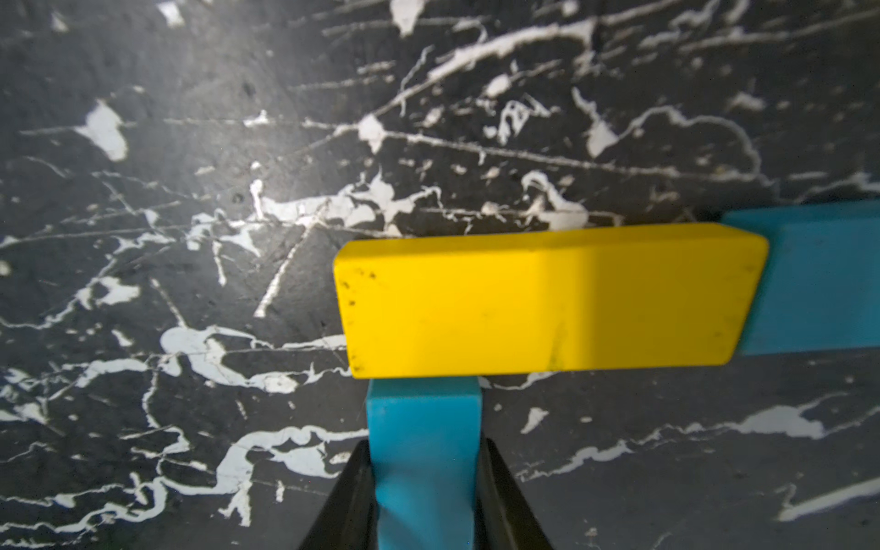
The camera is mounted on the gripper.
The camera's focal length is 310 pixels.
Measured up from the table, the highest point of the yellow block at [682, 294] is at 0.6in.
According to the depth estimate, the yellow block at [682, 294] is 2.6in from the camera.
